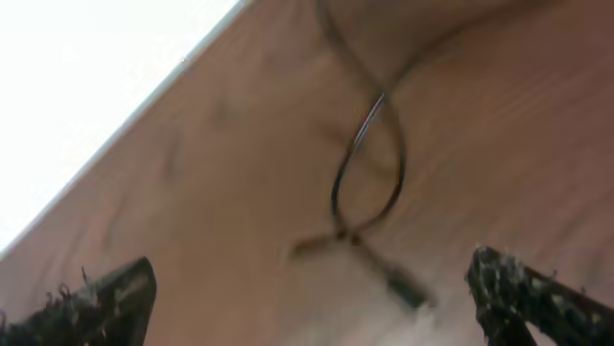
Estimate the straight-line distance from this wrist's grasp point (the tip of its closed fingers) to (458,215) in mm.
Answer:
175

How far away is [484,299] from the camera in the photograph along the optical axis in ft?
0.285

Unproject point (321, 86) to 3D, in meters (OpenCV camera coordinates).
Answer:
(0.016, -0.074, 0.273)

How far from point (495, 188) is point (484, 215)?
2.1 centimetres

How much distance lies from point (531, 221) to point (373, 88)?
14.8 centimetres

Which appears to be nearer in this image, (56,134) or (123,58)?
(123,58)

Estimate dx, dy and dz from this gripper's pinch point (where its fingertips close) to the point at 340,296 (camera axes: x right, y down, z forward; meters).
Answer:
(0.031, 0.071, 0.169)

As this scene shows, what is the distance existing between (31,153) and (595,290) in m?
0.509

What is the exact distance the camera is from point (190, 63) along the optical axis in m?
0.335

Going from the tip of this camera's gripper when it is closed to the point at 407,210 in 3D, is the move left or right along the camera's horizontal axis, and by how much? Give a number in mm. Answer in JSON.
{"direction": "right", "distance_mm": 81}

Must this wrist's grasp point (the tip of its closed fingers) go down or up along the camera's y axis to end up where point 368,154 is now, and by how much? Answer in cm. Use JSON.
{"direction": "up", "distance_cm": 4.9}

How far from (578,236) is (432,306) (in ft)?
0.347

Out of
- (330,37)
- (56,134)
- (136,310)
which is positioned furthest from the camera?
(56,134)

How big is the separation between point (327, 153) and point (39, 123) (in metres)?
0.288

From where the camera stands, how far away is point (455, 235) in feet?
0.749

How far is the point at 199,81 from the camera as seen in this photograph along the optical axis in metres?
0.329

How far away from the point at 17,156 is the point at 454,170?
0.429m

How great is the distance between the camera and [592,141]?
19.7 centimetres

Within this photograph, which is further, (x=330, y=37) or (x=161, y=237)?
(x=161, y=237)

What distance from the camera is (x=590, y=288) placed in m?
0.196

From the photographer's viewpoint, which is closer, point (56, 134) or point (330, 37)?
point (330, 37)

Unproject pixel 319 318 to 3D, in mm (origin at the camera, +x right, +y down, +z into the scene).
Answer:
(14, 128, 271)

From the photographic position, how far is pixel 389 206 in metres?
0.248

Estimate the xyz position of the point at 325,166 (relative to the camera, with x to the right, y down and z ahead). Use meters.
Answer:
(0.019, -0.004, 0.270)

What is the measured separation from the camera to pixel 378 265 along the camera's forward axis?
0.824 feet

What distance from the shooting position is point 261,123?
298 mm

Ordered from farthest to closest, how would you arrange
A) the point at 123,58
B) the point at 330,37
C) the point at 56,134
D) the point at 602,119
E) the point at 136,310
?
the point at 56,134
the point at 123,58
the point at 330,37
the point at 602,119
the point at 136,310
